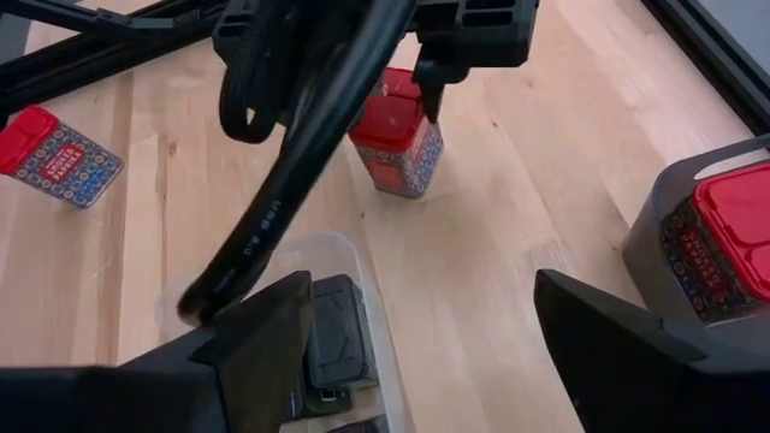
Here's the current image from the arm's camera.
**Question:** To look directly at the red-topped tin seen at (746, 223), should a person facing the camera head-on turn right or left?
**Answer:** left

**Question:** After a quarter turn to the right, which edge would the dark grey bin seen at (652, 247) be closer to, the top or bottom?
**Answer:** bottom

